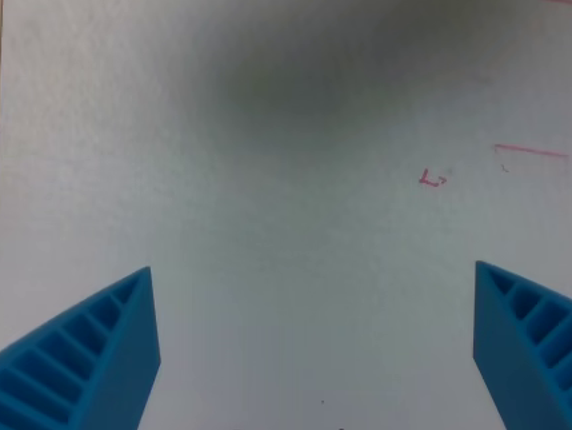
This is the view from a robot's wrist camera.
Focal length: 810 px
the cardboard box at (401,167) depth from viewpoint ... not visible
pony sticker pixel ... no pony sticker in view
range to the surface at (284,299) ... 398 mm
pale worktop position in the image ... (303,206)
